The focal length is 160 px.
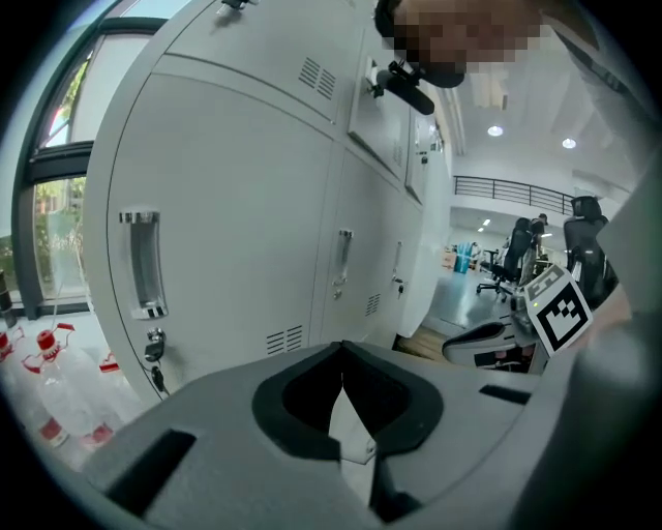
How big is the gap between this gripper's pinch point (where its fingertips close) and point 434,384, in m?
0.069

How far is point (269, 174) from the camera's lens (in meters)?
0.163

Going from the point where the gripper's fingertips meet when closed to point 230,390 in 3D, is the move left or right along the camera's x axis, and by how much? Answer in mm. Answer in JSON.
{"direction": "left", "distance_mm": 52}

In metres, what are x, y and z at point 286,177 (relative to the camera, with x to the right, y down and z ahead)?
(-0.062, -0.112, 0.179)

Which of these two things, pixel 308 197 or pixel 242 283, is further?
pixel 308 197

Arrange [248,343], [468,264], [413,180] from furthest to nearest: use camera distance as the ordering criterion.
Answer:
[468,264] > [413,180] > [248,343]

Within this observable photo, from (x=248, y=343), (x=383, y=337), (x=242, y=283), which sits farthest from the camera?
(x=383, y=337)

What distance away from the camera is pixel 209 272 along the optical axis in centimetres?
14.2

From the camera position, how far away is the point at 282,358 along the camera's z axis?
79 millimetres

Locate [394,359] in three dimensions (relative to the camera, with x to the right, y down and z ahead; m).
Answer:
(0.034, 0.053, 0.078)

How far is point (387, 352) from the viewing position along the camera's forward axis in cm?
8.8

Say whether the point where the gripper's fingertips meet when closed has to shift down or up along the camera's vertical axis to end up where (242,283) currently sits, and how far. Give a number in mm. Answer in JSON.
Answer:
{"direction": "up", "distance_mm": 32}

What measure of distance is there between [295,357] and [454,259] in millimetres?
4445

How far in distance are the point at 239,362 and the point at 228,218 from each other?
0.649 ft

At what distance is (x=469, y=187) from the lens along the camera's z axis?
3.818 m

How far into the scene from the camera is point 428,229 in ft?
2.176

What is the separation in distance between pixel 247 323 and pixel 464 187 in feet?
20.639

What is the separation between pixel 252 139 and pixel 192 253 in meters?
0.140

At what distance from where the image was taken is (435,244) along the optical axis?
691mm

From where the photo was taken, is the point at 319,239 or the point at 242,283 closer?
the point at 242,283

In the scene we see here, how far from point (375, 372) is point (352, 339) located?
0.375 meters

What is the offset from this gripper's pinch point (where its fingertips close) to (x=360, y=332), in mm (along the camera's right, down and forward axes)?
(69, 147, 330)

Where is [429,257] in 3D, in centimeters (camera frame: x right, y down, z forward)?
(45.5, -3.9, 67.9)

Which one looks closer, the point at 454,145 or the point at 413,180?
the point at 413,180

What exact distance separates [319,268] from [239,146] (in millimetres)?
202

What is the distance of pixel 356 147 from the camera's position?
0.827 ft

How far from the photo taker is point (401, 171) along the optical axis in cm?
40.2
